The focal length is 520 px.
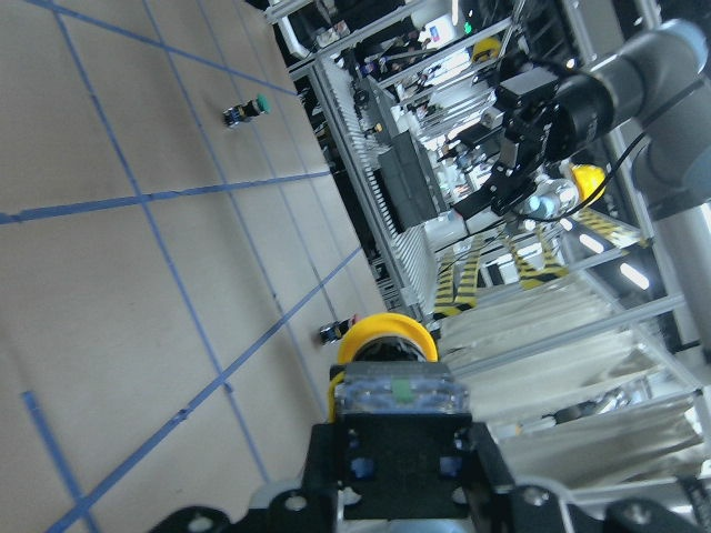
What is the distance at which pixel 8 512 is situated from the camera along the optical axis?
35.1 centimetres

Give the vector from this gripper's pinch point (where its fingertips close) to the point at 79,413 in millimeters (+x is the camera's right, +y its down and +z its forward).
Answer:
(-247, 65, 272)

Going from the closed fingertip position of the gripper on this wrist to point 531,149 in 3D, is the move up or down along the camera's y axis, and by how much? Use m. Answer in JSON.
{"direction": "up", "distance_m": 0.171}

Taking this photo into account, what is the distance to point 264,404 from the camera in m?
0.713

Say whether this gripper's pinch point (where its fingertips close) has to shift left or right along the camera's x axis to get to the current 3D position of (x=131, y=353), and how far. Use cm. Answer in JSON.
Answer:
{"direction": "left", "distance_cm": 23.9}

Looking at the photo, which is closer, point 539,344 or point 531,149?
point 531,149

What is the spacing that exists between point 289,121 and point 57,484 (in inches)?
42.41

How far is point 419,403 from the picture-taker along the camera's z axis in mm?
135

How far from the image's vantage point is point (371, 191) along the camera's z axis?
213.3 cm

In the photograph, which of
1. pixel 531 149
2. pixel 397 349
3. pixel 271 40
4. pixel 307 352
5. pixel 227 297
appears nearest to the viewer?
pixel 397 349

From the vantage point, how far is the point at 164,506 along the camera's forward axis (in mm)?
483

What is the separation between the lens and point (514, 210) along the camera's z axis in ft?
1.732

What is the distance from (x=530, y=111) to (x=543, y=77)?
0.031 metres

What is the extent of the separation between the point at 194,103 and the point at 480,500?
0.854 metres

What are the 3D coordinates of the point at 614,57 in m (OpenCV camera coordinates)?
(0.266, -0.220, 0.534)

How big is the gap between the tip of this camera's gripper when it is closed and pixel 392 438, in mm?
34

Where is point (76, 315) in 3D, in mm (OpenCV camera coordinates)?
(-256, 43, 467)

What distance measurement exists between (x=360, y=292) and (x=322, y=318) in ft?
1.151

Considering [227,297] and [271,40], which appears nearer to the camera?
[227,297]

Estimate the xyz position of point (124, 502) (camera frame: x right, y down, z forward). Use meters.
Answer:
(-0.202, 0.202, 0.444)

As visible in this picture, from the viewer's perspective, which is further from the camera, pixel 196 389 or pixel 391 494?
pixel 196 389

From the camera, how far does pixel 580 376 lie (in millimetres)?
2567

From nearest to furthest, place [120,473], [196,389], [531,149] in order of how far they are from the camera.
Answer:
[120,473] → [531,149] → [196,389]

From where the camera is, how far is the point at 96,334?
1.577 feet

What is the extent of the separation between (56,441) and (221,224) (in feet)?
1.433

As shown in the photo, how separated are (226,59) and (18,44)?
1.928 feet

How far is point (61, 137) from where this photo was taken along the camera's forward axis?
1.742 ft
